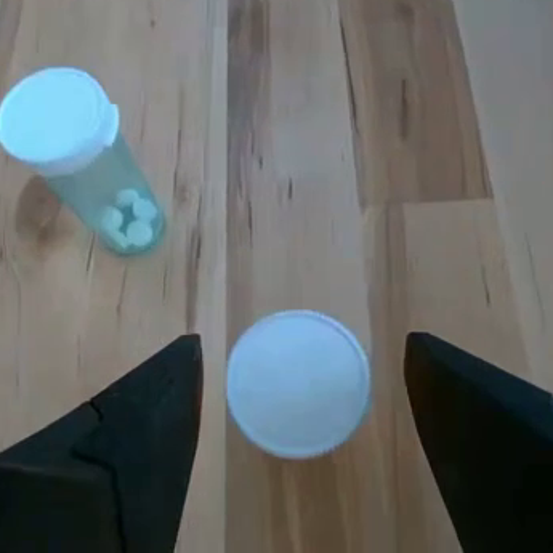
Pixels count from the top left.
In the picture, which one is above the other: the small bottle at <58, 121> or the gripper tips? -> The small bottle at <58, 121>.
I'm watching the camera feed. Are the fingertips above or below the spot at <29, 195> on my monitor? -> Below.
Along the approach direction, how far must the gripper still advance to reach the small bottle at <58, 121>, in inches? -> About 1.0 inches.
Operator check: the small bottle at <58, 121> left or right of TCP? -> Left.
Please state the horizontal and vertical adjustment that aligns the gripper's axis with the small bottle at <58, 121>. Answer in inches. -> 2.2 inches to the left and 1.8 inches up.
